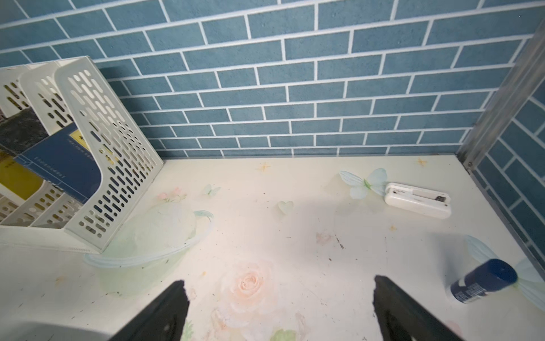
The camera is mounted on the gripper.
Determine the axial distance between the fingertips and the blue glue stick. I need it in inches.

3.4in

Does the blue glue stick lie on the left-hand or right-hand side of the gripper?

right

